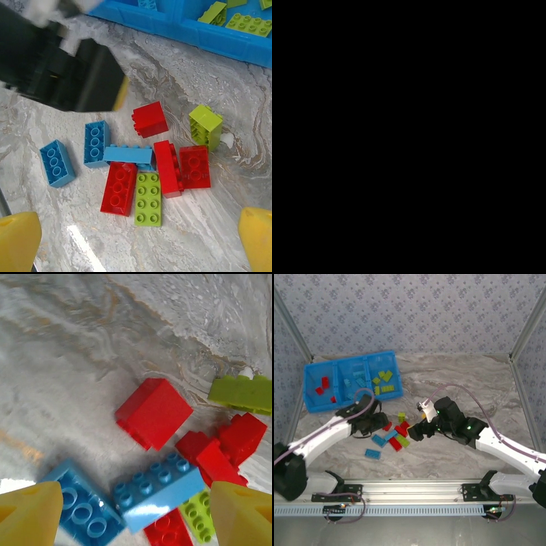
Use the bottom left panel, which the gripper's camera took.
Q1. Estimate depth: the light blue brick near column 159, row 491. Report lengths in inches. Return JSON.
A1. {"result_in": 6.1}

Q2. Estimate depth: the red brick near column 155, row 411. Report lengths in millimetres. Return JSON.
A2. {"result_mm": 144}

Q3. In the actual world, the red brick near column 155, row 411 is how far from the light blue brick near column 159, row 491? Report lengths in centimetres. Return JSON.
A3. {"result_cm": 5.7}

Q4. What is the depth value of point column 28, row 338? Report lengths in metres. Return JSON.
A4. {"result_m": 0.143}

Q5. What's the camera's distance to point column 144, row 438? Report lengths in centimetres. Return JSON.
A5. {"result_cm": 14.7}

